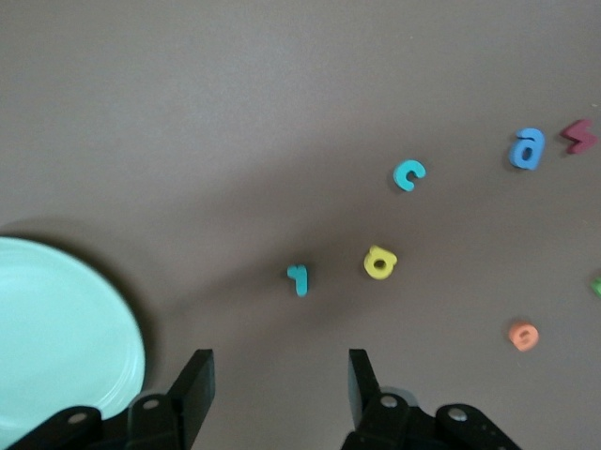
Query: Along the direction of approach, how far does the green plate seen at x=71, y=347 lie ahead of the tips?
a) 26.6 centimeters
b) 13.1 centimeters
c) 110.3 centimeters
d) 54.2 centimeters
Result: b)
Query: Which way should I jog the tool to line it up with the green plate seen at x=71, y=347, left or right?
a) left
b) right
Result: a)
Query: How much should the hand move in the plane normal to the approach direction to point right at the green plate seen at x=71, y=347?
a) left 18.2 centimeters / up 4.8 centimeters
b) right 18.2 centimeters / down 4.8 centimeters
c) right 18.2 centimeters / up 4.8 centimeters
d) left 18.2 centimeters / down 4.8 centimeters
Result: d)
